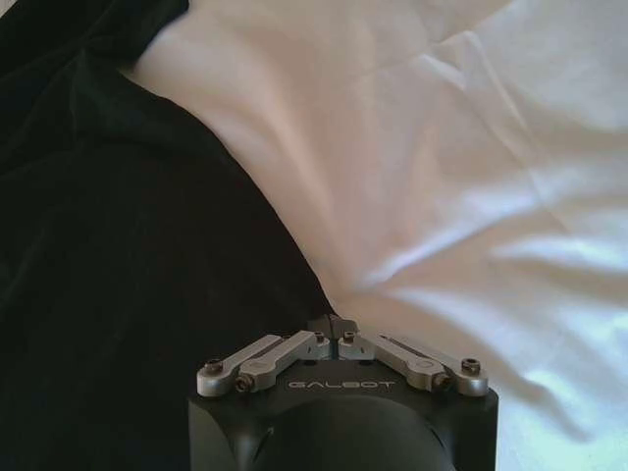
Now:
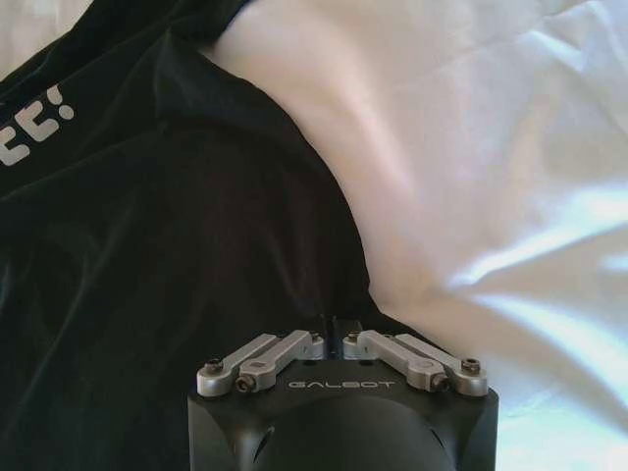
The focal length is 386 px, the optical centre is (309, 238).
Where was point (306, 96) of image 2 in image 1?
[226, 113]
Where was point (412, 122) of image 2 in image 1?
[324, 135]
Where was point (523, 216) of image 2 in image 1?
[425, 216]
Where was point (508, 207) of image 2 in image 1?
[413, 209]
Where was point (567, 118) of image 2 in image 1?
[455, 129]
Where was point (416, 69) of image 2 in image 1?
[326, 87]
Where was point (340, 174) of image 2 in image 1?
[262, 185]
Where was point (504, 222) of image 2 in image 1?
[410, 222]
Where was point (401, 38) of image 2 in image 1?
[312, 59]
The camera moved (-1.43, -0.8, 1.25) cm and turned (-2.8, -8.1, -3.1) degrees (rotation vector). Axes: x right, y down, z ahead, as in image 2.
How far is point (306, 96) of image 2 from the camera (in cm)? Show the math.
Same point in image 1: (226, 113)
Lens distortion: small
Corrected for the turn = (226, 113) rotated by (2.8, 8.1, 3.1) degrees = (288, 92)
Disparity in x = 288 - 306 = -18 px
Pixels from centre = 288 - 309 = -21 px
Depth = (focal length × move right - pixels from centre × move ahead) / disparity = (386 × (-1.43) - (-21) × 1.25) / (-18) = (-551.98 - (-26.25)) / (-18) = -525.73 / (-18) = 29.2 cm
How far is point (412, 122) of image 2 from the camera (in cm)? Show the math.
Same point in image 1: (324, 135)
Lens distortion: small
Corrected for the turn = (324, 135) rotated by (2.8, 8.1, 3.1) degrees = (386, 115)
Disparity in x = 386 - 412 = -26 px
Pixels from centre = 386 - 309 = 77 px
Depth = (focal length × move right - pixels from centre × move ahead) / disparity = (386 × (-1.43) - 77 × 1.25) / (-26) = (-551.98 - 96.25) / (-26) = -648.23 / (-26) = 24.9 cm
